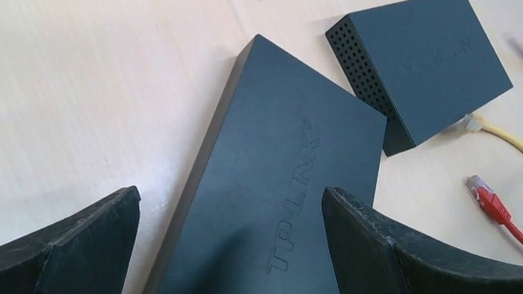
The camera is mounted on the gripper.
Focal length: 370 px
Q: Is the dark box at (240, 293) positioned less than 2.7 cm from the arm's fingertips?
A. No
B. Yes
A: A
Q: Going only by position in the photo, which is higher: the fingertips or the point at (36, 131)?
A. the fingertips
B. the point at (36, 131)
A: B
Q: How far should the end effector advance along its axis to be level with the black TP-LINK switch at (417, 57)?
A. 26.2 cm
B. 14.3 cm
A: B
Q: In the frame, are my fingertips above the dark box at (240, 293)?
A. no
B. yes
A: B
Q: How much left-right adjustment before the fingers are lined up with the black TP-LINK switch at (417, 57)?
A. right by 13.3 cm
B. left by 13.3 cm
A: A
